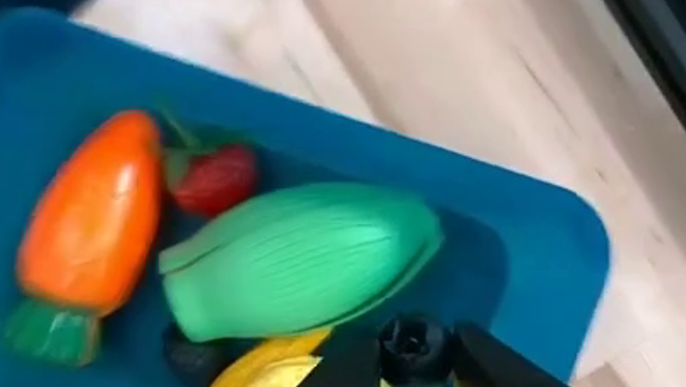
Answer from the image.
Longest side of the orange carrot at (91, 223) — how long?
9.0 cm
